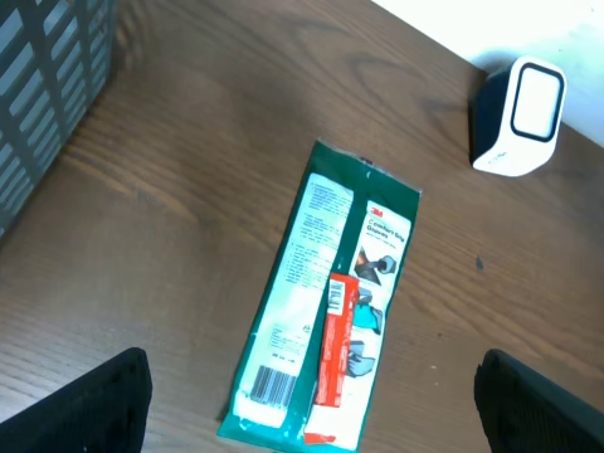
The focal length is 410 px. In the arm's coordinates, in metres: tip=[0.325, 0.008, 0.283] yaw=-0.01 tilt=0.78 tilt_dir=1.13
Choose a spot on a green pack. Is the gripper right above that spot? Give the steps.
Green pack: pixel (352, 214)
Going straight down, the gripper lands at: (180, 336)
Offset right in the picture ≈ 0.163 m
Offset up in the picture ≈ 0.127 m
Picture right, in the arm's axes = (cos(yaw), sin(yaw)) = (cos(-0.01), sin(-0.01)) = (1.000, -0.010)
Picture up, in the arm's axes = (-sin(yaw), cos(yaw)) = (0.010, 1.000)
Move = offset right × picture right + offset up × picture up = 0.163 × (1.000, -0.010) + 0.127 × (0.010, 1.000) = (0.164, 0.125) m
New position = tip + move = (0.325, 0.008) + (0.164, 0.125) = (0.489, 0.133) m
Length of the move = √(0.164² + 0.125²) = 0.206 m
Lined up (within 0.02 m)? 0.206 ≥ 0.02, so no
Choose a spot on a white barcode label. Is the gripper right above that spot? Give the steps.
White barcode label: pixel (274, 383)
Going straight down, the gripper lands at: (180, 336)
Offset right in the picture ≈ 0.084 m
Offset up in the picture ≈ -0.039 m
Picture right, in the arm's axes = (cos(yaw), sin(yaw)) = (cos(-0.01), sin(-0.01)) = (1.000, -0.010)
Picture up, in the arm's axes = (-sin(yaw), cos(yaw)) = (0.010, 1.000)
Move = offset right × picture right + offset up × picture up = 0.084 × (1.000, -0.010) + (-0.039) × (0.010, 1.000) = (0.084, -0.040) m
New position = tip + move = (0.325, 0.008) + (0.084, -0.040) = (0.409, -0.032) m
Length of the move = √(0.084² + (-0.040)²) = 0.093 m
Lined up (within 0.02 m)? 0.093 ≥ 0.02, so no
